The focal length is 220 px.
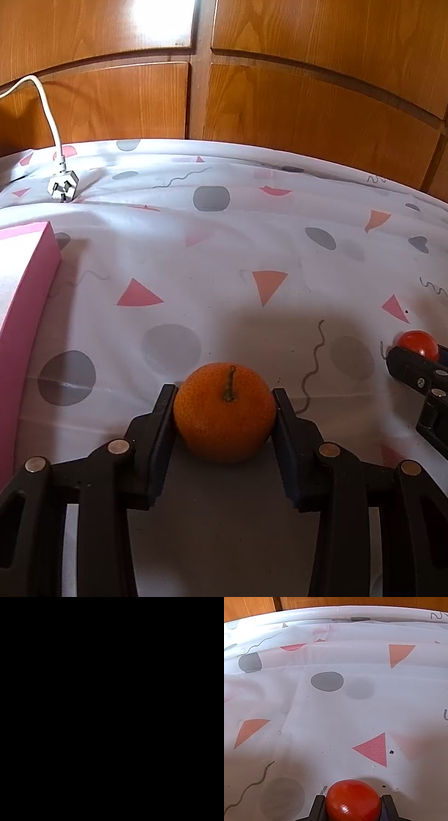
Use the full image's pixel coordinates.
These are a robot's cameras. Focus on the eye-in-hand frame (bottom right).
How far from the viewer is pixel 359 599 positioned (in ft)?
1.063

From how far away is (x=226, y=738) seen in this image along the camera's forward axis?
16.9cm

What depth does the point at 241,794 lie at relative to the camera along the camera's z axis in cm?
12.8

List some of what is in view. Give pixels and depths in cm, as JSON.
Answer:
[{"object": "red tomato", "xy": [353, 805], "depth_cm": 10.0}]

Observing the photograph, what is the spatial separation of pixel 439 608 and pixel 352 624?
14.8 cm

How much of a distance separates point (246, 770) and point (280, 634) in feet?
0.748

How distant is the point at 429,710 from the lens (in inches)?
6.71

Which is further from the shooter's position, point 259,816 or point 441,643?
point 441,643

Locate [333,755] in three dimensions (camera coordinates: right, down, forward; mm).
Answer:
(-2, 31, 147)

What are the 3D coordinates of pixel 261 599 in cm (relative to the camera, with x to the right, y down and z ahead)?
(-13.6, -20.3, 34.6)

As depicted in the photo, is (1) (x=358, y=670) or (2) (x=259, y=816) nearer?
(2) (x=259, y=816)

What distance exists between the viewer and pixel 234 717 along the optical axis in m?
0.188

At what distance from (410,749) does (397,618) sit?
0.241 metres

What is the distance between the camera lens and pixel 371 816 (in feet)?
0.322

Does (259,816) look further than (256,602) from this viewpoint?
No

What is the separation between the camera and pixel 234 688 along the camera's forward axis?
223mm

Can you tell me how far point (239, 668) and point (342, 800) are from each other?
0.204 meters

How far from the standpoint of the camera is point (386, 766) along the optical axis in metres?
0.135
